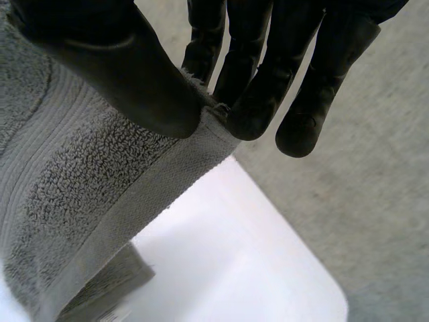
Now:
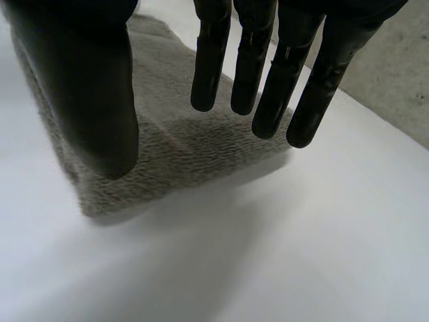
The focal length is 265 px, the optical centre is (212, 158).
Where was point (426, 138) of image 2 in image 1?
[256, 176]
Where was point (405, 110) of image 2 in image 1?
[246, 151]
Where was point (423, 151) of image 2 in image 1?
[247, 186]
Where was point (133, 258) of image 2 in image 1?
out of view
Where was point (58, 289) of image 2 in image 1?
out of view
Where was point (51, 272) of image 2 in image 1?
out of view
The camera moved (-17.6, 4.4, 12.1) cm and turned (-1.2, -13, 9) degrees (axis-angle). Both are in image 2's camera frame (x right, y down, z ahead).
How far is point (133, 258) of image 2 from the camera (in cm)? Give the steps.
Same point in image 1: out of view, so can't triangulate
Depth ~ 21.4 cm
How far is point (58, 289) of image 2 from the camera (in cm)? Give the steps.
Same point in image 1: out of view, so can't triangulate
Depth ~ 18.6 cm
